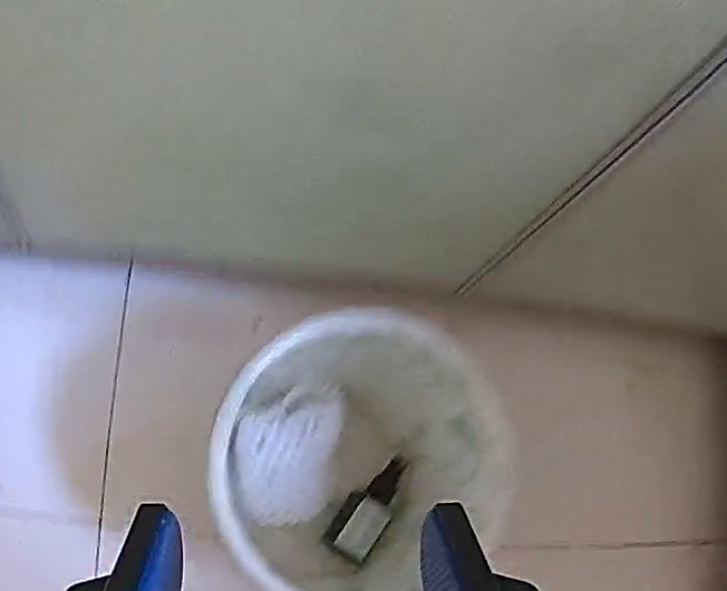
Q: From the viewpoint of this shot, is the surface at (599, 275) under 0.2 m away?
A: no
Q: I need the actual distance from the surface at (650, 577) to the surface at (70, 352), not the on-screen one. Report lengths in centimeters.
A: 55.4 cm
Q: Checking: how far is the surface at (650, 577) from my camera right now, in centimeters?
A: 57.2 cm
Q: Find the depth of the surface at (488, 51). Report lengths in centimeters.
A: 28.2 cm
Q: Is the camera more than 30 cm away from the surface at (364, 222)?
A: yes
